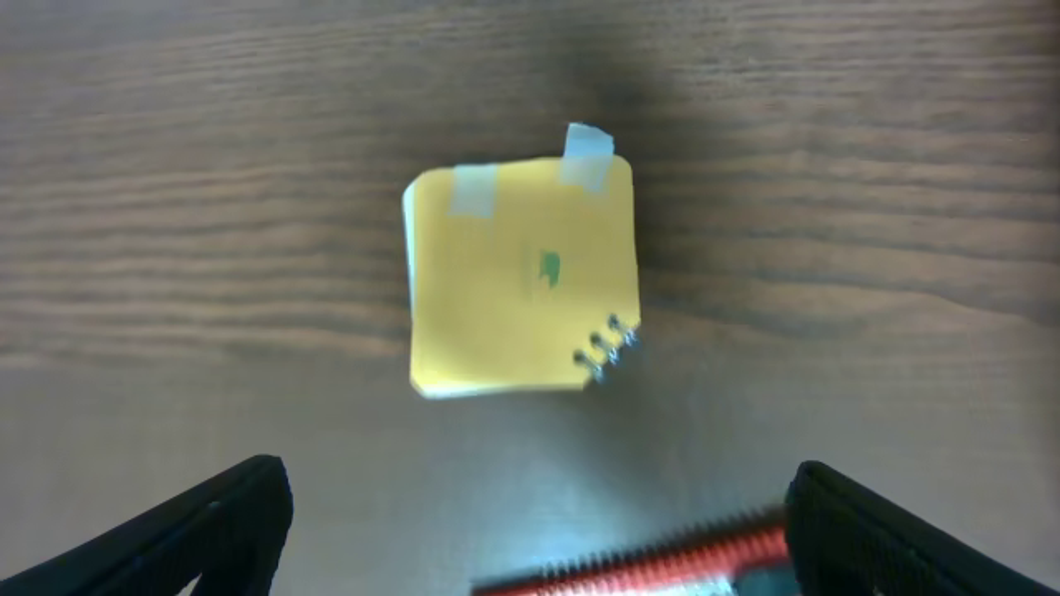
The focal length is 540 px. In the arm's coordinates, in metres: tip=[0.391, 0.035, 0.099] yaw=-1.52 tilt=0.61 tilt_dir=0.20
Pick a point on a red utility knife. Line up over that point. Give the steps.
Red utility knife: at (664, 555)
Where the gripper would land: (562, 432)
Gap right in the image: about 0.036 m
Gap up in the image: about -0.042 m
Image right, in the arm's axes = (cos(yaw), sin(yaw)) = (cos(-1.52), sin(-1.52)) = (0.051, -0.999)
Image up, in the arm's axes = (-sin(yaw), cos(yaw)) = (0.999, 0.051)
Move = gap right * image right + gap up * image up = 0.036 * (0.051, -0.999) + (-0.042) * (0.999, 0.051) = (-0.040, -0.038) m
Goal = tip + move = (0.391, 0.035) + (-0.040, -0.038) = (0.351, -0.003) m
Distance to move = sqrt((-0.040)^2 + (-0.038)^2) = 0.055 m
Lined up before moving (within 0.02 m)? 0.055 >= 0.02, so no
